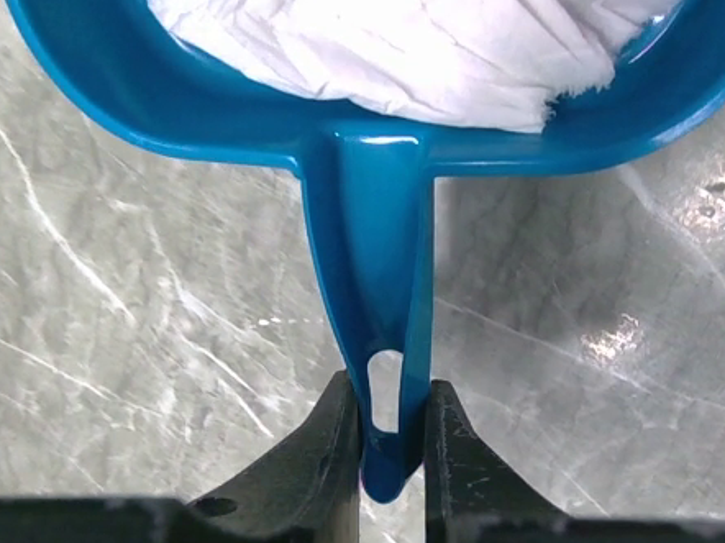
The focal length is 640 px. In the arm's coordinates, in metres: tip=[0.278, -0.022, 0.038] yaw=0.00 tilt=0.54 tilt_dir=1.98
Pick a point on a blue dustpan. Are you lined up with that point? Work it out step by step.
Blue dustpan: at (235, 117)
Going straight down, the gripper lands at: (435, 341)
Offset right in the image ≈ -0.023 m
Offset up in the image ≈ 0.063 m
Image right, in the arm's axes = (cos(yaw), sin(yaw)) = (cos(0.00), sin(0.00)) = (1.000, 0.000)
Image up, in the arm's axes = (-sin(yaw), cos(yaw)) = (0.000, 1.000)
Move = offset right × image right + offset up × image up = -0.023 × (1.000, 0.000) + 0.063 × (0.000, 1.000) = (-0.023, 0.063) m
New position = tip + move = (0.278, -0.022) + (-0.023, 0.063) = (0.255, 0.041) m
Length of the move = √((-0.023)² + 0.063²) = 0.067 m
Lined up (within 0.02 m)? 0.067 ≥ 0.02, so no
